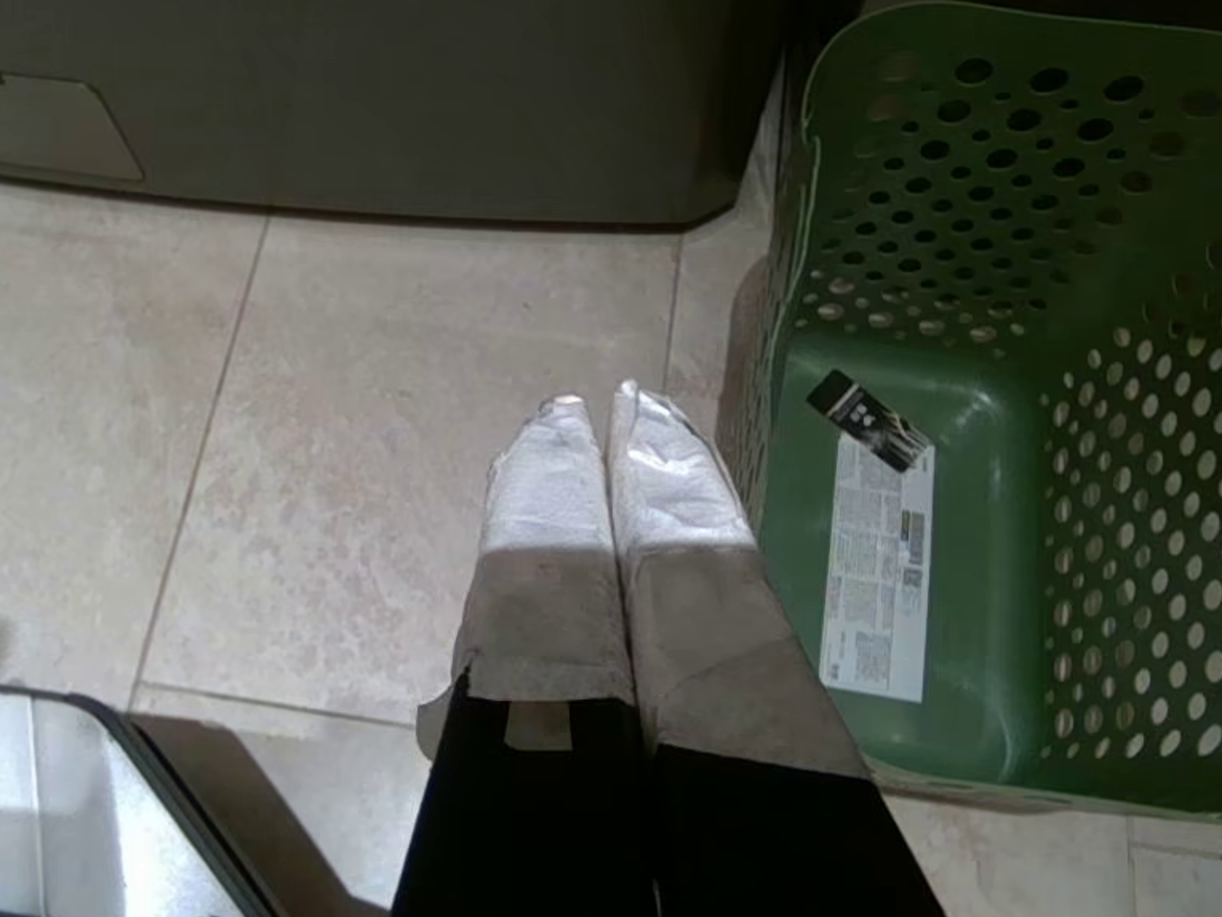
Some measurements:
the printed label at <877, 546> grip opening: 7.4 cm.
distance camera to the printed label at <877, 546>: 74.3 cm.
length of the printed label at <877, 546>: 17.2 cm.
